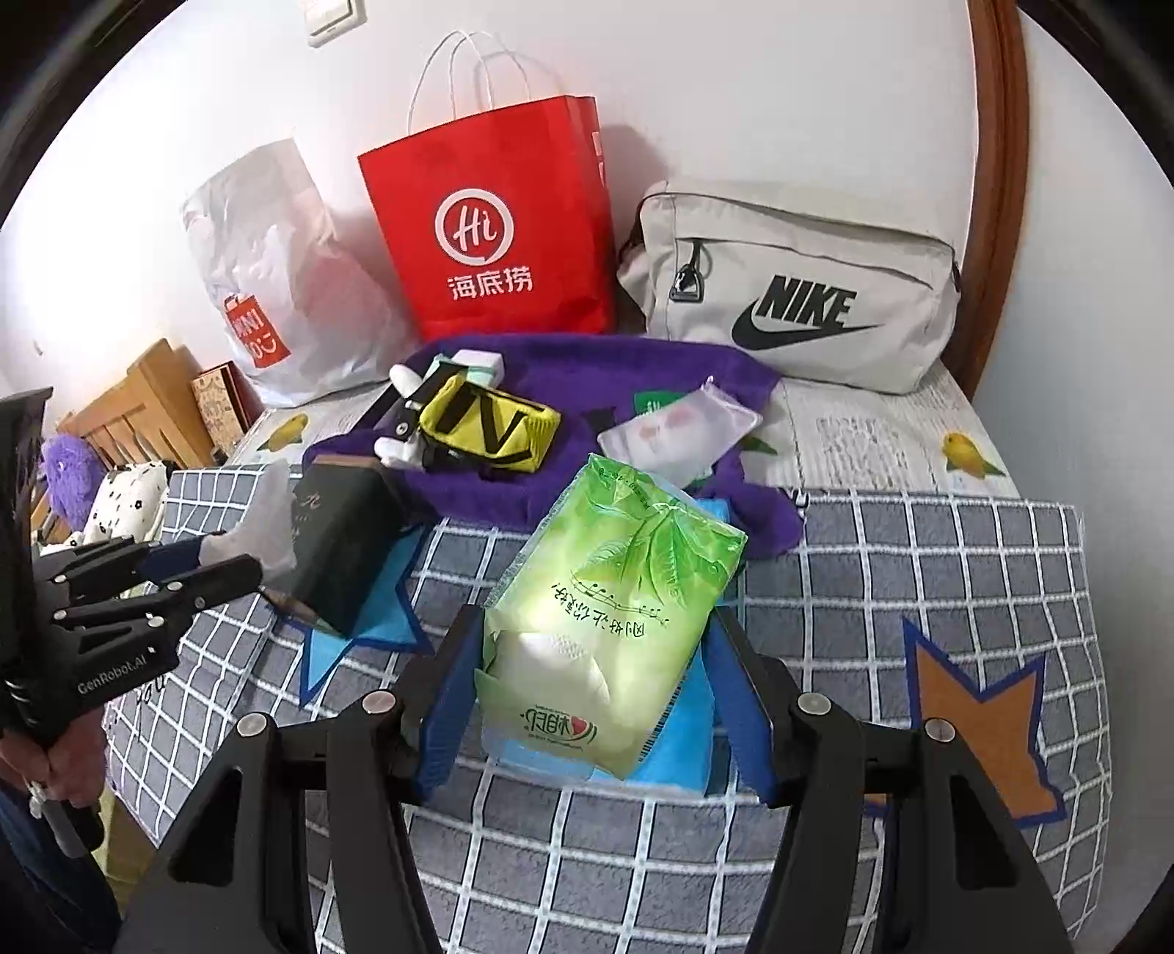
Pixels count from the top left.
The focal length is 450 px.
The span of the green tissue pack at (609, 624) from edge to edge is 5 centimeters.
As far as I can tell, the green tissue pack at (609, 624) is 11 centimeters from the camera.
Measured from the camera, the blue tissue box at (675, 756) is 16 centimeters away.
